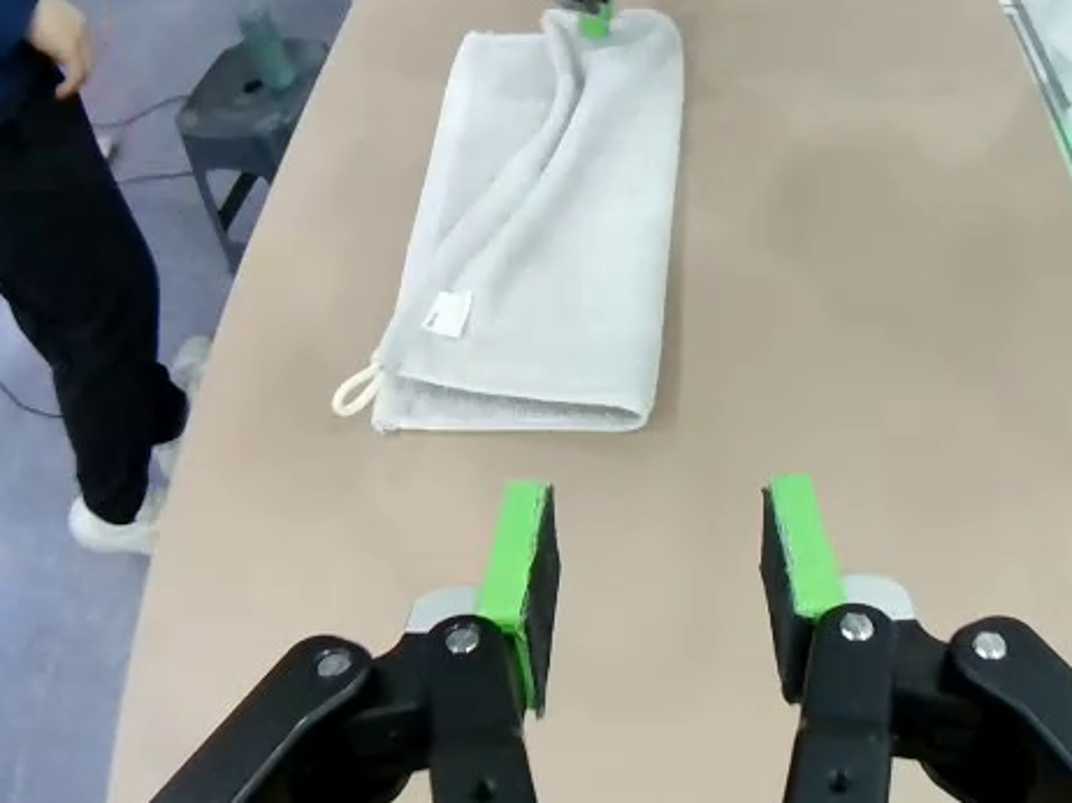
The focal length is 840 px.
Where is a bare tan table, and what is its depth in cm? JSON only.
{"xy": [894, 312], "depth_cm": 51.0}
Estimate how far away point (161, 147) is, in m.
1.880
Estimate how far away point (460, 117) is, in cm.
61.7
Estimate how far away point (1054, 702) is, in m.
0.086
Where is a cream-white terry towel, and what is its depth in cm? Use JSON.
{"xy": [548, 230], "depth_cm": 55.3}
